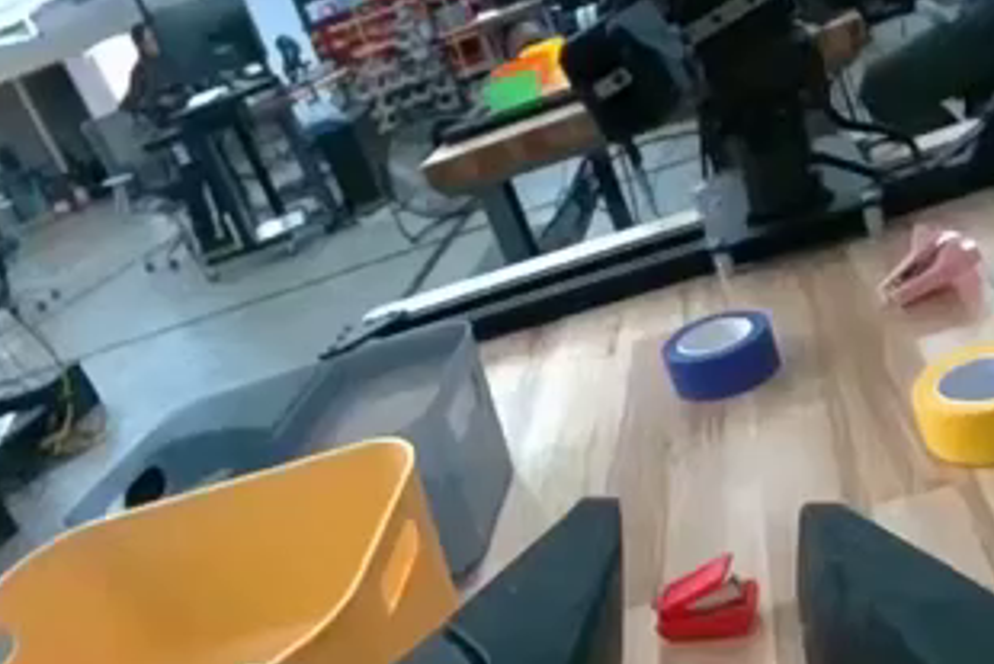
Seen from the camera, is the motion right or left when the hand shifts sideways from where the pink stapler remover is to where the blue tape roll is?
Left.
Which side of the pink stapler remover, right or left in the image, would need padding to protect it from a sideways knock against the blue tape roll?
Left.
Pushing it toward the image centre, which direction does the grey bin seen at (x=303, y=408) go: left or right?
Right.
